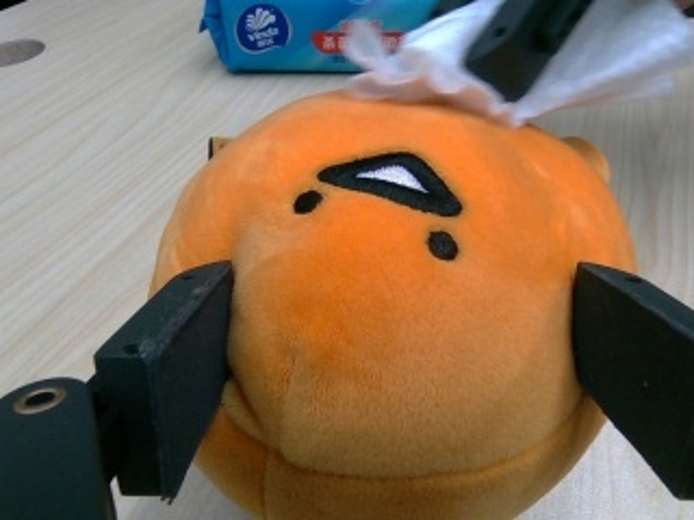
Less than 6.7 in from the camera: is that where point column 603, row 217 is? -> Yes.
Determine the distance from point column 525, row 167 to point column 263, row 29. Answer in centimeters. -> 25.2 cm.
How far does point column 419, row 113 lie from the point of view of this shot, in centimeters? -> 10.0 cm.
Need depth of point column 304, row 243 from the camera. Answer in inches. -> 3.3 in.
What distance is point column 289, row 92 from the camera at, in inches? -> 12.1 in.
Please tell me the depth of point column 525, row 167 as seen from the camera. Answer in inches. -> 3.8 in.
